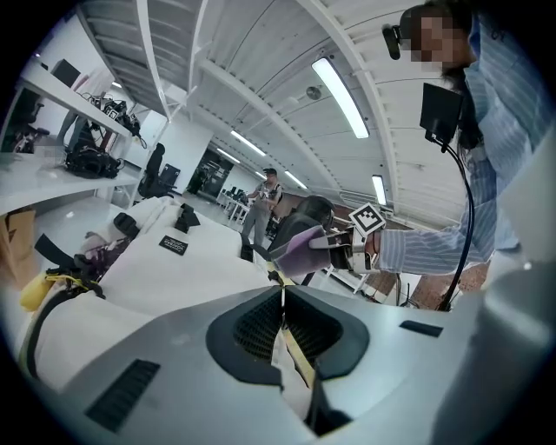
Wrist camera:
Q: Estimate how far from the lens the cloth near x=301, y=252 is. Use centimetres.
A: 34.6 centimetres
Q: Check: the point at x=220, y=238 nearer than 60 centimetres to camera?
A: yes
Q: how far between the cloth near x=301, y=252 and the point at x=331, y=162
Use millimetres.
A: 3540 millimetres
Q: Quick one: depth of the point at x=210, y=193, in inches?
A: 179.7 inches
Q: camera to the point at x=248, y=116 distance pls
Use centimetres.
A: 271.7 centimetres
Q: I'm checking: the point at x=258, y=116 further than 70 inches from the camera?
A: yes
